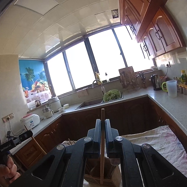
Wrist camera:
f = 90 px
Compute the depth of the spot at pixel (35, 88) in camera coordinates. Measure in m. 1.766 m
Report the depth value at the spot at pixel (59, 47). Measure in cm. 201.0 cm
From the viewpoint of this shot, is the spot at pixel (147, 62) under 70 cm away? nope
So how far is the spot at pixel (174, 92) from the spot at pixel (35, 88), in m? 2.467 m
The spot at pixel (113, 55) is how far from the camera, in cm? 174.9 cm
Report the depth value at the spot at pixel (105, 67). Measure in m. 1.835 m
